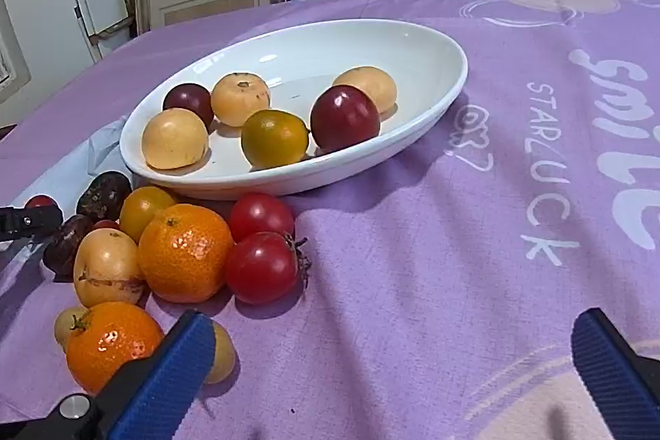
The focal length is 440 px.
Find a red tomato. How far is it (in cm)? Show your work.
Pixel: (257, 213)
Edges: (228, 220), (290, 210)
Apparent span = √((290 - 228)² + (220 - 210)²) = 63 px
Actual span ≈ 3.1 cm
Distance from the camera = focal length × actual span / apparent span = 440 × 3.1 / 63 = 21.7 cm
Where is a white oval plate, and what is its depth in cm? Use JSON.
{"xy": [297, 60], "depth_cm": 39.2}
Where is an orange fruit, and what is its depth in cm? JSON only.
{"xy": [185, 245], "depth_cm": 17.9}
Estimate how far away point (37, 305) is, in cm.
20.1
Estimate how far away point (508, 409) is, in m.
0.141
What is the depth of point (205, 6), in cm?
132.9
